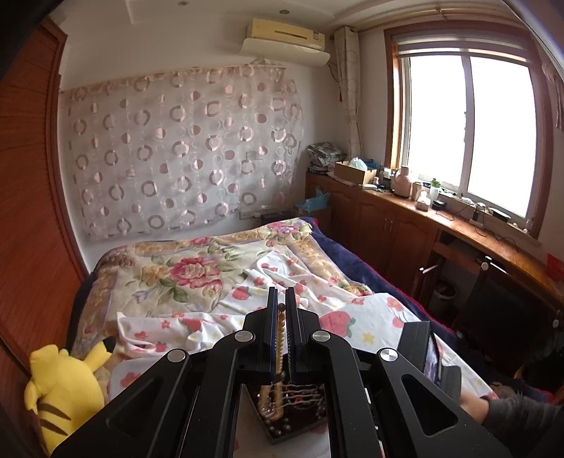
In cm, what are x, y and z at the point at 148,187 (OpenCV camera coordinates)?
(-116.8, -45.8, 161.4)

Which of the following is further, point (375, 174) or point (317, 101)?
point (317, 101)

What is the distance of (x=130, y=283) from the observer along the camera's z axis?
2.788 feet

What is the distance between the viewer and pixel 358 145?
1945mm

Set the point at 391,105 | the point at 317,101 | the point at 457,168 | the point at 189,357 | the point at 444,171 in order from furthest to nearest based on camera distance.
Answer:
the point at 317,101 > the point at 391,105 > the point at 444,171 > the point at 457,168 > the point at 189,357

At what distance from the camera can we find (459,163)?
4.014 ft

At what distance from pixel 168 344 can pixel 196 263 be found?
1.864 feet

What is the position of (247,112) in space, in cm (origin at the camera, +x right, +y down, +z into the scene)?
(-31.4, -115.7, 171.6)

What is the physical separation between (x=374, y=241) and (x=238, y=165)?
1.373m

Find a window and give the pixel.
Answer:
[469,134]

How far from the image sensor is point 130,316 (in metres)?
0.668

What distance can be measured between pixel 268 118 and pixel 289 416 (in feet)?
6.932

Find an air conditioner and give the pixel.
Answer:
[286, 38]

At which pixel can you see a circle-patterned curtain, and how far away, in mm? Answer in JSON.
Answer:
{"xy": [183, 155], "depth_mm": 1648}

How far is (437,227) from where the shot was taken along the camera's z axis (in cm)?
109.5

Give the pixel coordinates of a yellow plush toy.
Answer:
(63, 391)

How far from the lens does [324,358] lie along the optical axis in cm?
7.0

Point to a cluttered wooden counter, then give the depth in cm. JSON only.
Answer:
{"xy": [458, 225], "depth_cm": 104.3}

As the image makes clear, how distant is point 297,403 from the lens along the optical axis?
0.840 ft

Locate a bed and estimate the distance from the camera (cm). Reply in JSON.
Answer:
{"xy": [197, 278], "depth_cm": 98.0}

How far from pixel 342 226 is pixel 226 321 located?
4.807ft

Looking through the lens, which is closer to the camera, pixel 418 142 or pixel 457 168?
pixel 457 168

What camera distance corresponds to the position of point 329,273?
104.3cm
